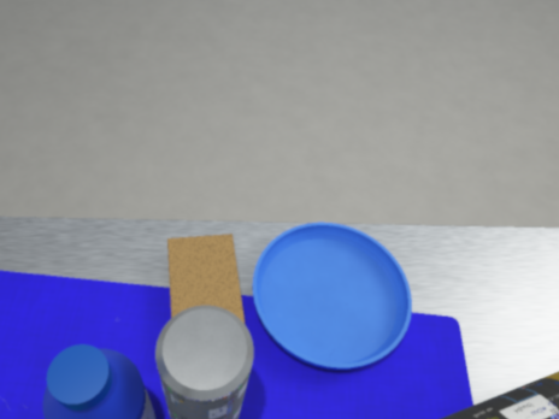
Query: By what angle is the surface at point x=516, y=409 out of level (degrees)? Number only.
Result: 38
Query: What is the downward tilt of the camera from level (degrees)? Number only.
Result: 54
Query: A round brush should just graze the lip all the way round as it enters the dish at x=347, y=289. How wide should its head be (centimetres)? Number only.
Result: 12.9
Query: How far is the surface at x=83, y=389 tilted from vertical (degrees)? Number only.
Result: 90
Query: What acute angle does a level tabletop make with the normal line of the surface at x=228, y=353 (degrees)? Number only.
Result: 90
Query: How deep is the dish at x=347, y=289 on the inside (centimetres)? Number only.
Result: 1.5
